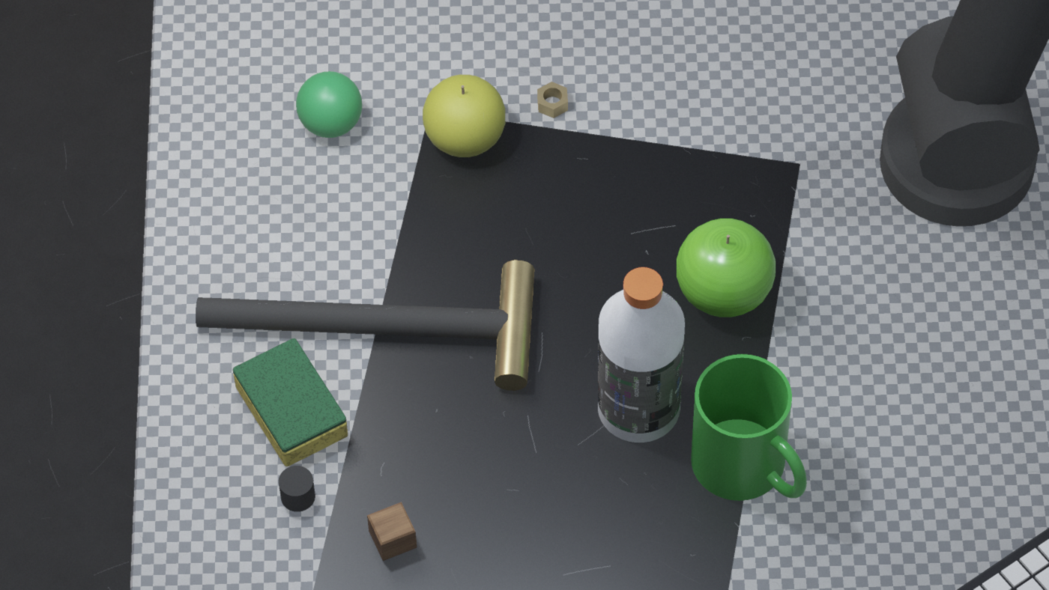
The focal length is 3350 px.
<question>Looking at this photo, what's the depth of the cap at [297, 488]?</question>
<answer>8.8 ft</answer>
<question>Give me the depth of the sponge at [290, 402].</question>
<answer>8.9 ft</answer>
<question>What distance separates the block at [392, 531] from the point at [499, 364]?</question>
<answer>0.6 ft</answer>
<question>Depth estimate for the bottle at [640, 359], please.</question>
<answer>8.6 ft</answer>
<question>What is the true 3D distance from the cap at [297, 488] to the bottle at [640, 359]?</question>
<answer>1.0 ft</answer>
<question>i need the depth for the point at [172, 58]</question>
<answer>9.6 ft</answer>
